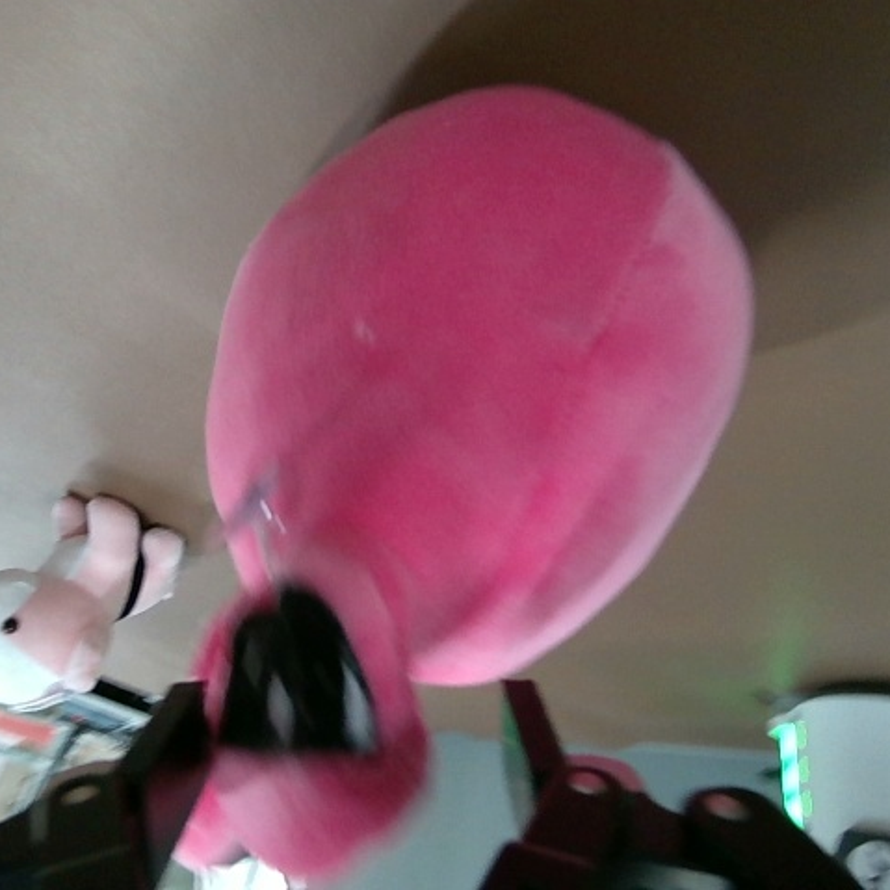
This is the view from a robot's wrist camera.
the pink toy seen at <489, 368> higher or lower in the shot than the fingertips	Higher.
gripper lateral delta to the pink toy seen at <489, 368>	0.028 meters right.
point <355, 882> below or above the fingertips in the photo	Below.
